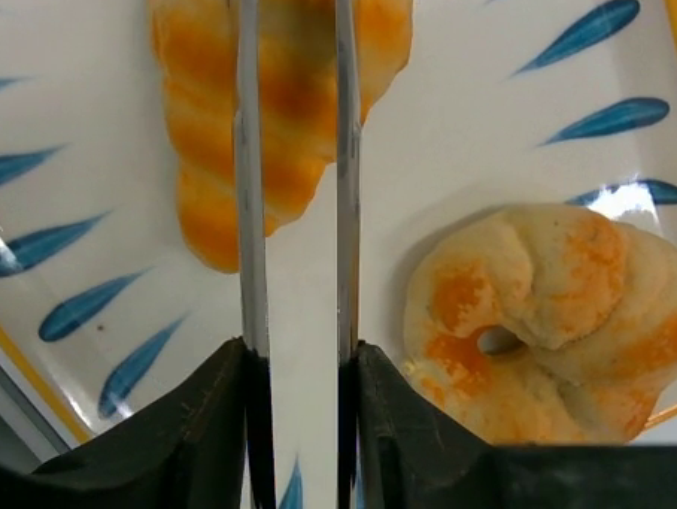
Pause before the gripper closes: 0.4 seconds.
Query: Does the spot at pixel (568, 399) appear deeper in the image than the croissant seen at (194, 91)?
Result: yes
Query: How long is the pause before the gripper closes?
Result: 0.4 seconds
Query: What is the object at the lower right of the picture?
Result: A ring-shaped bread roll
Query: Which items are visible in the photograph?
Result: Two bread items, a patterned plate and a gripper
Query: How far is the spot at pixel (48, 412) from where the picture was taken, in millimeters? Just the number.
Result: 226
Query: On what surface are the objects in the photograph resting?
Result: A white plate with blue streaks
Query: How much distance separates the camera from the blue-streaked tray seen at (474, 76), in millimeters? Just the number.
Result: 210
